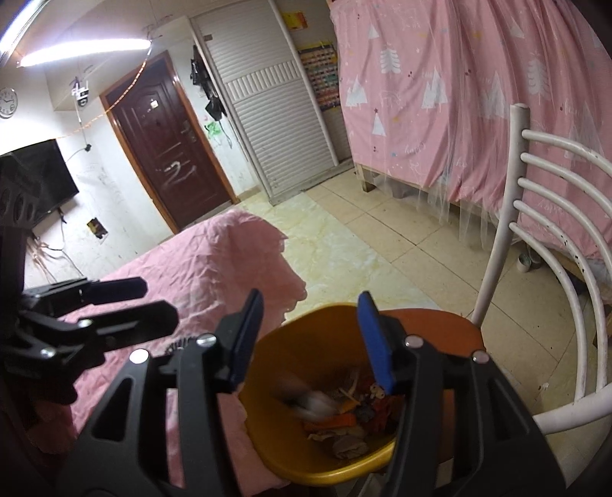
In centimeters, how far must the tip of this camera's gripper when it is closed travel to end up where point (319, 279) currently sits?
116.4

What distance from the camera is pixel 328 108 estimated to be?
199.0 centimetres

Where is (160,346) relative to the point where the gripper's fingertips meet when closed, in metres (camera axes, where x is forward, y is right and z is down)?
(0.058, -0.153, 0.071)

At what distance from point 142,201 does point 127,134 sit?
31.84 inches

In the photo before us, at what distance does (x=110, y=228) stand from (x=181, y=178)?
1.01 m

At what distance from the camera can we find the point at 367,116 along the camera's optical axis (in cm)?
131.3

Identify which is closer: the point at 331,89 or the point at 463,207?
the point at 463,207

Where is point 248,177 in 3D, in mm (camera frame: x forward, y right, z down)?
(2602, -715, -735)

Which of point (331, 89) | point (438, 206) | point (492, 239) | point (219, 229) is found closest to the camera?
point (219, 229)

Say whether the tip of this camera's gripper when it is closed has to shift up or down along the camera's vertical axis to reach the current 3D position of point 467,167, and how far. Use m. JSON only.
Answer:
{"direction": "up", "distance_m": 0.369}

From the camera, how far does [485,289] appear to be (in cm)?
34.4

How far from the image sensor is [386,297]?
1.04 meters

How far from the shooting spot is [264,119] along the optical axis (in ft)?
5.92

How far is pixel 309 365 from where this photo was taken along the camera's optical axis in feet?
1.13

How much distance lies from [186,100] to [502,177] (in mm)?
2704

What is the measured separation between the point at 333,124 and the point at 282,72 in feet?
2.34

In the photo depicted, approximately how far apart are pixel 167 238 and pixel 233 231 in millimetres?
2656

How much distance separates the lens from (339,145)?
221.3 cm

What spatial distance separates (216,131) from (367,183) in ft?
5.50

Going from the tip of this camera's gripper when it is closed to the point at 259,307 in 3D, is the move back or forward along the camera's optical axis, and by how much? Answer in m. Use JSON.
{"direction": "back", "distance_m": 0.022}

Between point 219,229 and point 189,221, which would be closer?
point 219,229

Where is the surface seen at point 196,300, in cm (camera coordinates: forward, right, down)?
(23.8, -12.8, 6.7)

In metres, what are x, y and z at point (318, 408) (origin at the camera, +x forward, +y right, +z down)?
(0.335, 0.015, 0.291)

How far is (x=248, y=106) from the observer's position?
170.0 centimetres

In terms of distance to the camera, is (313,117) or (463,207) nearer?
(463,207)

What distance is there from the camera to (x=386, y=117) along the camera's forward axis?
46.68 inches

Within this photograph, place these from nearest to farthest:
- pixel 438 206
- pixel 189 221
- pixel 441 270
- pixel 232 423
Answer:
pixel 232 423, pixel 441 270, pixel 438 206, pixel 189 221
